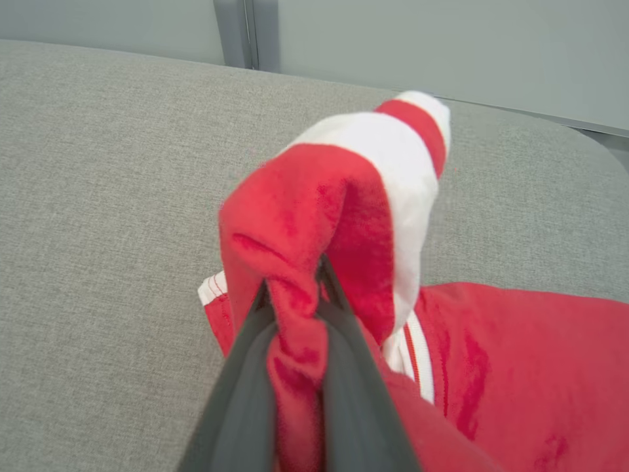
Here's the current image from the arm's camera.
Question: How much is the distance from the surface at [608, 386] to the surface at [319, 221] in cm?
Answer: 22.6 centimeters

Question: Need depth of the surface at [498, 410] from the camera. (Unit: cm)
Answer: 17.6 centimeters

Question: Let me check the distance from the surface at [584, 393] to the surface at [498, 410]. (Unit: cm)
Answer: 5.8 centimeters

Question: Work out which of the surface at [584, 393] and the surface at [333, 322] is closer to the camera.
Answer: The surface at [333, 322]

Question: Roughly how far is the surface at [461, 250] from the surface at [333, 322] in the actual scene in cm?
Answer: 19.2 centimeters

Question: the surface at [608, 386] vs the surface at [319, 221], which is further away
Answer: The surface at [608, 386]

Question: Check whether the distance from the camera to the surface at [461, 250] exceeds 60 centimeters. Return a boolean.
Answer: False

